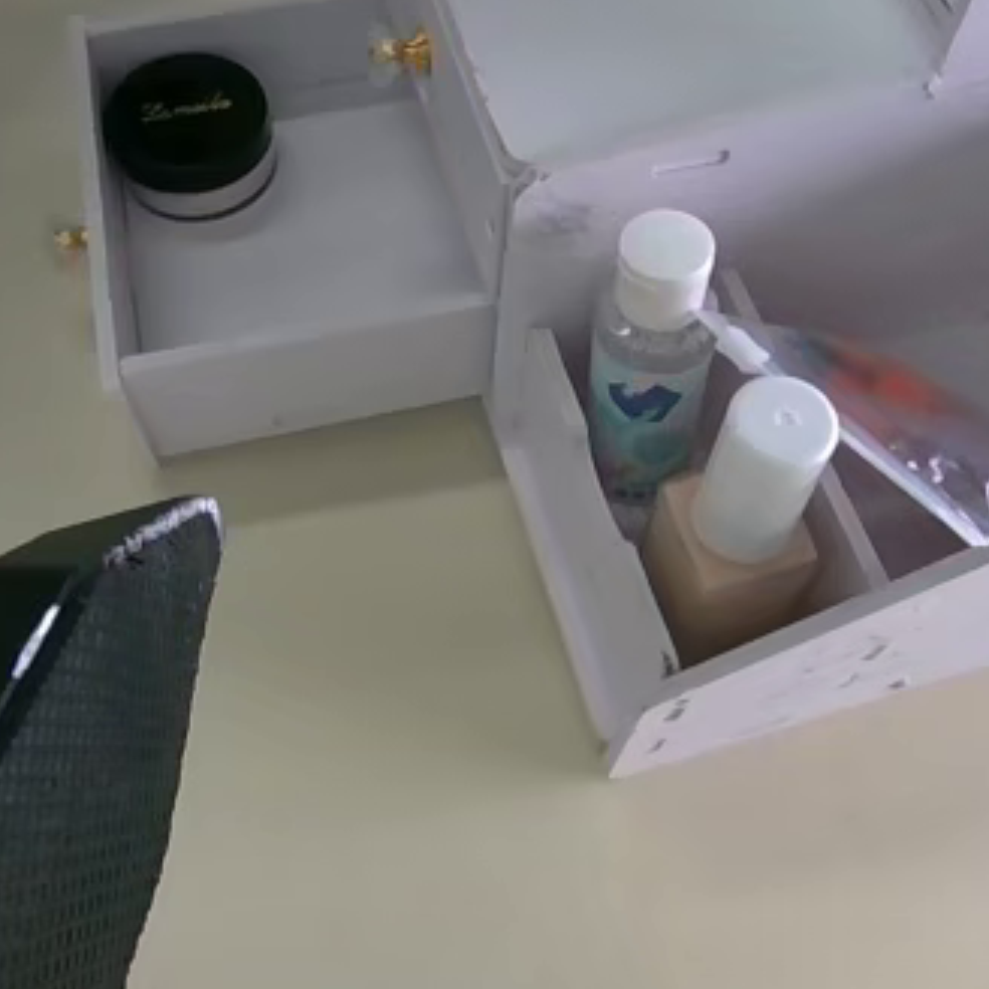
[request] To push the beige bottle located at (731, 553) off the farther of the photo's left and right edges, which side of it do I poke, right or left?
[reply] right
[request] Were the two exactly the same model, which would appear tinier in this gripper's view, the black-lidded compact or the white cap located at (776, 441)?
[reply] the black-lidded compact
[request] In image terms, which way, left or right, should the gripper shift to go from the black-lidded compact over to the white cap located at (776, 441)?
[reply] right
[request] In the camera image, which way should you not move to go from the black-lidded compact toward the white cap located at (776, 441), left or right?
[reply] left
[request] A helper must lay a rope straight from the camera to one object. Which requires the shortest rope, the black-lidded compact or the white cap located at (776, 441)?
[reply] the white cap
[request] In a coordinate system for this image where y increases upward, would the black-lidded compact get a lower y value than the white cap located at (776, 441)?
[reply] no
